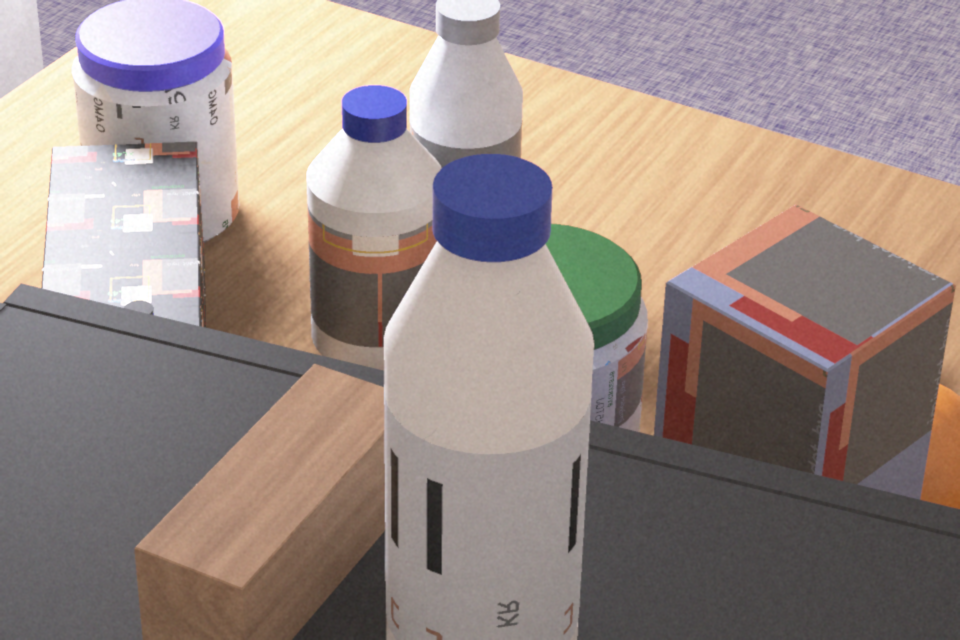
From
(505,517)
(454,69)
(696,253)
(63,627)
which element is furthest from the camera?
(696,253)

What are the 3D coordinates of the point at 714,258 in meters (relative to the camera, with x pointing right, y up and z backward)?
(0.087, 0.023, -0.866)

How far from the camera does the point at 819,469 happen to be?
840 millimetres

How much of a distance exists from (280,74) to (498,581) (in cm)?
76.0

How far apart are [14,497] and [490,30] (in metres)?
0.438

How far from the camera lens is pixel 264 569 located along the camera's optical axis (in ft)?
2.124

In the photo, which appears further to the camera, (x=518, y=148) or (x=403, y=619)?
(x=518, y=148)

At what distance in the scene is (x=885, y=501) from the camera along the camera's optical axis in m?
0.733

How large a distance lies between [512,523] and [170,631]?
0.114 m

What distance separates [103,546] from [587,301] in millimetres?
295

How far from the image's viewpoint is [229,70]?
116.9 cm

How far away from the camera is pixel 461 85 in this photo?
1.099 m

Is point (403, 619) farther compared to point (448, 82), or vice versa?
point (448, 82)

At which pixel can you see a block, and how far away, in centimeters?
(271, 519), 66.2 centimeters

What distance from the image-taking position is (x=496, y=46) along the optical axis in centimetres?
110.5

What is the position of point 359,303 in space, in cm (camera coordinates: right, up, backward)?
(-5.6, 0.8, -109.6)

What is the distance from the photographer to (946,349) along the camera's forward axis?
3.748 feet

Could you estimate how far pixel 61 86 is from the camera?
1331 mm
